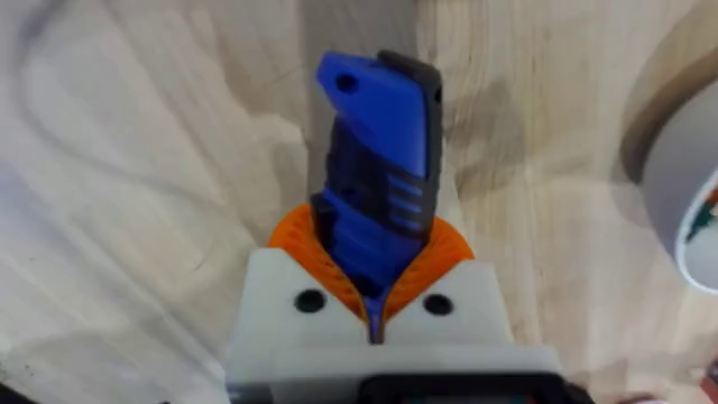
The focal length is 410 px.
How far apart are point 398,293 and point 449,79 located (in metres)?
0.134

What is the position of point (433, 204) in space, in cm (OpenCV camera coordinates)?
(2.9, 0.4, 17.0)

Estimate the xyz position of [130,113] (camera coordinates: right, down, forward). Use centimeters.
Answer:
(-12.3, -4.3, 21.5)

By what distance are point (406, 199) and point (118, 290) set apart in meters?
0.232

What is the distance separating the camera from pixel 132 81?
8.12 inches

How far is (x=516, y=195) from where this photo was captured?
0.934 ft

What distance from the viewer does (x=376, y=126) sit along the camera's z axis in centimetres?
14.6

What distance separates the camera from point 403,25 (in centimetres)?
20.9

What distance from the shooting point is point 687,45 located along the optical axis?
238 millimetres

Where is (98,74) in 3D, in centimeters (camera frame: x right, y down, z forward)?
(-13.1, -6.0, 20.2)

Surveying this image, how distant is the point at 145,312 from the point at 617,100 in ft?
1.153

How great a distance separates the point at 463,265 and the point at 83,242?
23.6 centimetres

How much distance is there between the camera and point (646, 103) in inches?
10.10

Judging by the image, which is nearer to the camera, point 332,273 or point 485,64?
point 332,273

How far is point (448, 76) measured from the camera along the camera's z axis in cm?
22.8

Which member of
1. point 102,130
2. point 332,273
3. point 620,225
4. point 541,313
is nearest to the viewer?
point 332,273

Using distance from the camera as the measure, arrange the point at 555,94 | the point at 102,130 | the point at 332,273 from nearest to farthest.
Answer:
the point at 332,273 < the point at 102,130 < the point at 555,94

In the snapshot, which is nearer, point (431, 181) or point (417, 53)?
point (431, 181)

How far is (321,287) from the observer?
0.144 meters

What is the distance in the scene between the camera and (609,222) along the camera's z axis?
0.314 m

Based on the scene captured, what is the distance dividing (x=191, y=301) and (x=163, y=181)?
10.5 cm

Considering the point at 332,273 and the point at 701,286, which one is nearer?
the point at 332,273
